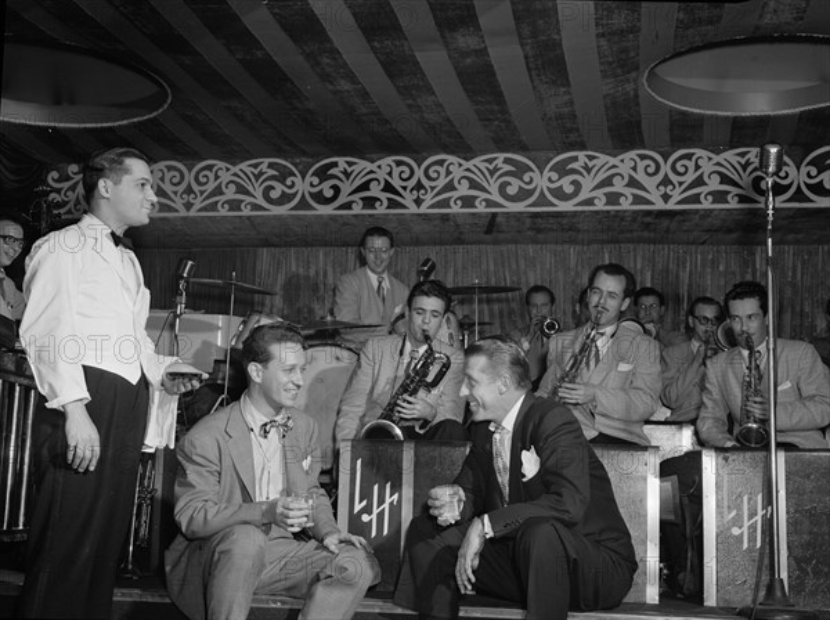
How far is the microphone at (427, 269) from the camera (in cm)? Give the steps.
Opposite edges: (432, 259), (418, 282)
Physical span across the view ≈ 19.2 cm
Apparent span = √((432 - 418)² + (282 - 259)²) = 27 px
Focal length ≈ 1040 px
Depth = focal length · physical span / apparent span = 1040 · 19.2 / 27 = 739.6 cm
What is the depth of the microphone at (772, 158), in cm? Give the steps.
Opposite edges: (771, 143), (771, 177)
Physical span across the view ≈ 13.6 cm
Apparent span = 177 - 143 = 34 px
Depth = focal length · physical span / apparent span = 1040 · 13.6 / 34 = 416.0 cm
